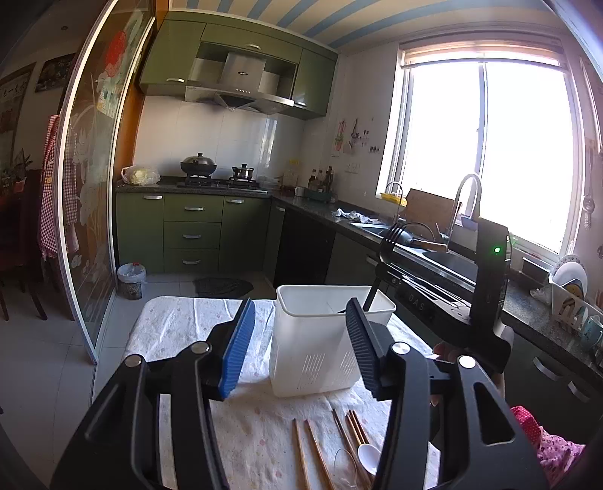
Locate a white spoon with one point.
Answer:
(367, 455)

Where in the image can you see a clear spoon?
(345,466)

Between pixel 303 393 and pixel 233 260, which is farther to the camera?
pixel 233 260

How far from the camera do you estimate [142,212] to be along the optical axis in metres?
1.420

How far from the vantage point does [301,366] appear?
0.258 m

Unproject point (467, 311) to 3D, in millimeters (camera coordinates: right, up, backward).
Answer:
(138, -53, -149)

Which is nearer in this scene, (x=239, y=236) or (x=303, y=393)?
(x=303, y=393)

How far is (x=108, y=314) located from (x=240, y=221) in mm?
1266

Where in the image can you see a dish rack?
[573,301]

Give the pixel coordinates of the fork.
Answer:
(388,248)

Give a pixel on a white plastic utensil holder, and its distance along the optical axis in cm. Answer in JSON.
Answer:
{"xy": [312, 339], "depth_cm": 24.2}

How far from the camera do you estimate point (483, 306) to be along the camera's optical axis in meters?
0.132

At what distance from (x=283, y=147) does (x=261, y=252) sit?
1.163 m

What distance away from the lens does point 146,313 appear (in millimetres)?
374

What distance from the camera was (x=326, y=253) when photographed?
1243mm

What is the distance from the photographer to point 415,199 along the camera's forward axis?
1.334 m

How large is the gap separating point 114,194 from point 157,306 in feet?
4.753

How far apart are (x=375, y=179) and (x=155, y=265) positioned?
73.54 inches

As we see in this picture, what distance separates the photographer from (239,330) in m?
0.093

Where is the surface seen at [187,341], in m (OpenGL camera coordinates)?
(-0.192, -0.161, -0.340)

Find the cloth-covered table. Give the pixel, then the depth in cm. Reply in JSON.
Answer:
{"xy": [181, 332], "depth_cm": 35.8}

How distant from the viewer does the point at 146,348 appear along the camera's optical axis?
0.960ft

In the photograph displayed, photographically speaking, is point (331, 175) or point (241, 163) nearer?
point (331, 175)
